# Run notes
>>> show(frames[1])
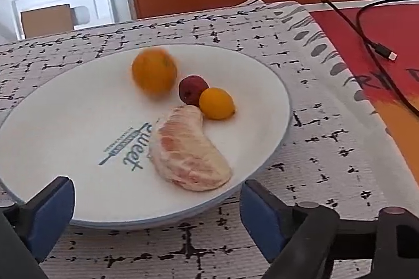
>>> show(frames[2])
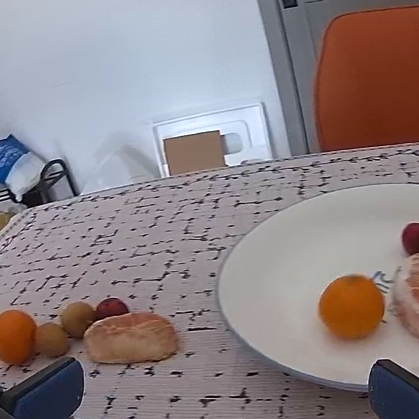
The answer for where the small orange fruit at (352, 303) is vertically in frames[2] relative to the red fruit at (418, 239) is down.
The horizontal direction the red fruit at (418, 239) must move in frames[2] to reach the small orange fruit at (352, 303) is left.
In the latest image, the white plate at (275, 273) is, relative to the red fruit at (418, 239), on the left.
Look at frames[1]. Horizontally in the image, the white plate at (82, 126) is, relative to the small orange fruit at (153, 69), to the left.
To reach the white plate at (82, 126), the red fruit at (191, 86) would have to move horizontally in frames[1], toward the left.
